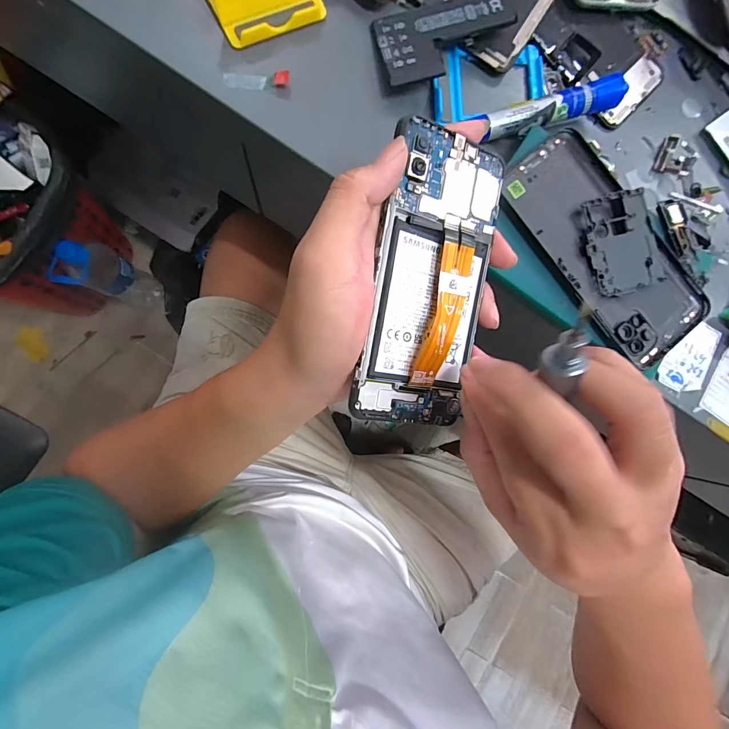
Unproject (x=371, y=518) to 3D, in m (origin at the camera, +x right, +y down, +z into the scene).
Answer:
(0.007, 0.173, 0.419)

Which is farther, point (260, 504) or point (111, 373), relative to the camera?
point (111, 373)

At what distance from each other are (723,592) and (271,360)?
1.509m

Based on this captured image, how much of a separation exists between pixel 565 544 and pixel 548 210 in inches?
8.26

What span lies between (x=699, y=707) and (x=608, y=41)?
47.5 centimetres

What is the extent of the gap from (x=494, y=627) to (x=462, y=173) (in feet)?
3.698

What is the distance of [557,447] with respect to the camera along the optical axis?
14.0 cm

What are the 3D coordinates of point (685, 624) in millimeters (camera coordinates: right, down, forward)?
(190, 154, 221)

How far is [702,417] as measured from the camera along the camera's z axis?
278 mm

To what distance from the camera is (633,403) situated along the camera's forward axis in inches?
5.57

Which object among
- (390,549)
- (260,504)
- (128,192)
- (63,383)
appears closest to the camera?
(260,504)

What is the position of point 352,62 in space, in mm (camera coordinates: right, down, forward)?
(-8, -214, 264)

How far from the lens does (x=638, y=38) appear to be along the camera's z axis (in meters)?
0.297

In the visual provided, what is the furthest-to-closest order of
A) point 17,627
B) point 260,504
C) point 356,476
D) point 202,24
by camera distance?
point 356,476
point 260,504
point 202,24
point 17,627

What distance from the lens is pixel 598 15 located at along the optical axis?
0.945ft

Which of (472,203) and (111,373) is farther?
(111,373)

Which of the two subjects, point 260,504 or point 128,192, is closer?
point 260,504

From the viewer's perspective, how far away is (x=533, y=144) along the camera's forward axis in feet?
0.839

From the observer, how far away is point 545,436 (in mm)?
142

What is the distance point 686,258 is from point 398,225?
0.741ft

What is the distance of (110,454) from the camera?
271 mm

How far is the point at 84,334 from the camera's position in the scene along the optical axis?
890 mm

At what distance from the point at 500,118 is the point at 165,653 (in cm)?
37.0
